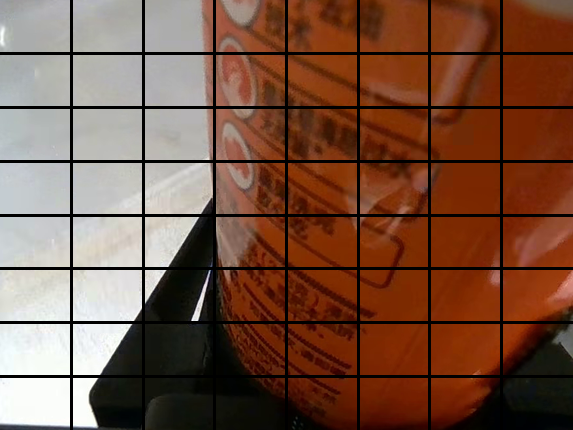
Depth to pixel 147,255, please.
Somewhere near 50.1cm.
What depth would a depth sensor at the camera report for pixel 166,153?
I'd say 46.7cm.
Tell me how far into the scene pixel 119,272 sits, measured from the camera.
The depth is 49.3cm.
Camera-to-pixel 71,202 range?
Approximately 45.1cm.
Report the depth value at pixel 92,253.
50.1cm or so.
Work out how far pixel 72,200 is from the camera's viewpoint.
It's 44.9cm away.
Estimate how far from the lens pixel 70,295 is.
48.8cm from the camera.
